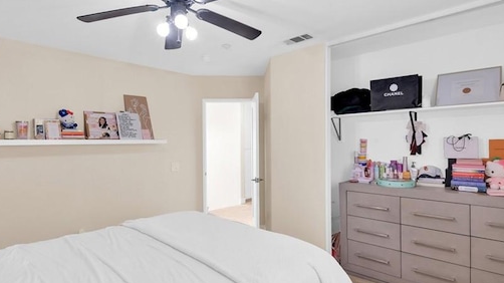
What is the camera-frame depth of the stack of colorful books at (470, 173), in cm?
251.4
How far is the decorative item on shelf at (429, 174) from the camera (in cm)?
284.4
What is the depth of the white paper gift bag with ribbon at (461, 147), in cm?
269.7
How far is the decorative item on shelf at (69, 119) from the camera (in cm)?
305.7
